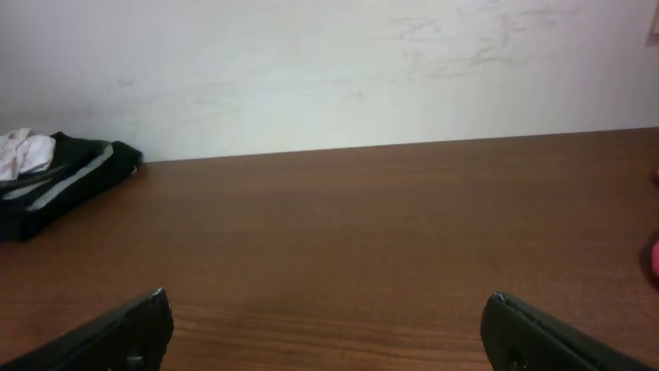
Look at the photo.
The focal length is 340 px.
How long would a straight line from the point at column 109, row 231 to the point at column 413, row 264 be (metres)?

~0.449m

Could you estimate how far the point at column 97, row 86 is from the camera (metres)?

~0.668m

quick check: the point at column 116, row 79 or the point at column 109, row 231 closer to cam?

the point at column 109, row 231

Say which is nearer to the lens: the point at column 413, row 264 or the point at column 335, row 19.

the point at column 413, row 264

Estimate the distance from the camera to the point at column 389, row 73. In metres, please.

~0.566m

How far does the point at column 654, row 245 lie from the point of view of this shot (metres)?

~0.320m

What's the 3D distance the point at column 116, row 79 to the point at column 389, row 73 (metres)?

~0.529m

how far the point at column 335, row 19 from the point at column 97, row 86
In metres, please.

~0.498m

